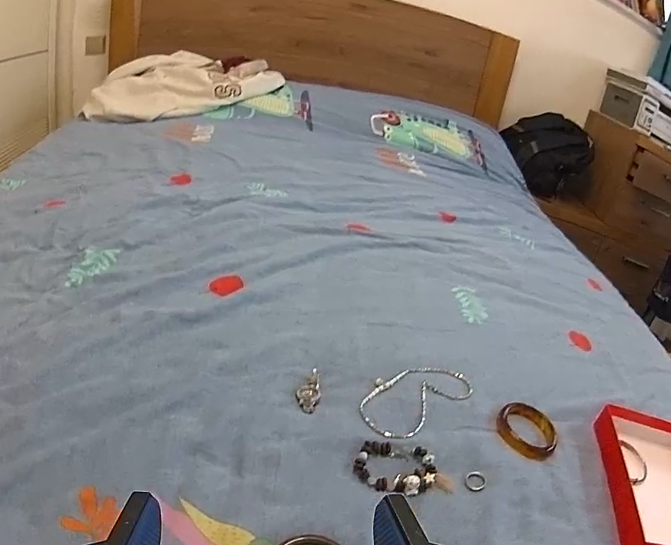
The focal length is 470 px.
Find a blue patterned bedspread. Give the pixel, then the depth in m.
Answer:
(180, 289), 0.559 m

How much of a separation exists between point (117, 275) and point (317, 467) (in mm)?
360

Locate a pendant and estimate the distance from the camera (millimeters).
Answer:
(309,392), 455 millimeters

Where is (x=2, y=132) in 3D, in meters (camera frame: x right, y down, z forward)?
(-1.074, -0.548, 1.270)

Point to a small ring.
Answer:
(476, 482)

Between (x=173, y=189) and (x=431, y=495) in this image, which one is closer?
(x=431, y=495)

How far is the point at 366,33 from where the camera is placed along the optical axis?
1663 mm

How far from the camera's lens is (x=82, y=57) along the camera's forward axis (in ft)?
5.351

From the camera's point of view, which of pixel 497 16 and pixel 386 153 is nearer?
pixel 386 153

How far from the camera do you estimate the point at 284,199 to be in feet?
2.790

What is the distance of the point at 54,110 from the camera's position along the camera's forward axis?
1.670 meters

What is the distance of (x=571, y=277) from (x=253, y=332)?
0.709 meters

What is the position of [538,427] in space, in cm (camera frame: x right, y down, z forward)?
(23.9, 16.3, 48.8)

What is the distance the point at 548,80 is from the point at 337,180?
4.576ft

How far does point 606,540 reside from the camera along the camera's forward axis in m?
0.365

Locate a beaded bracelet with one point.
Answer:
[399, 469]

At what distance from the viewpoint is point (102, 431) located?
0.357 meters

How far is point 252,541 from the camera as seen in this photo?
30.8cm

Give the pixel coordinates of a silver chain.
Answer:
[414,400]

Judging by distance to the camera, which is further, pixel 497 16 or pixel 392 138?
pixel 497 16

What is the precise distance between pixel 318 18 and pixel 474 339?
1482mm

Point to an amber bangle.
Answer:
[527, 431]

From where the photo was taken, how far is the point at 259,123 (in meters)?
1.297
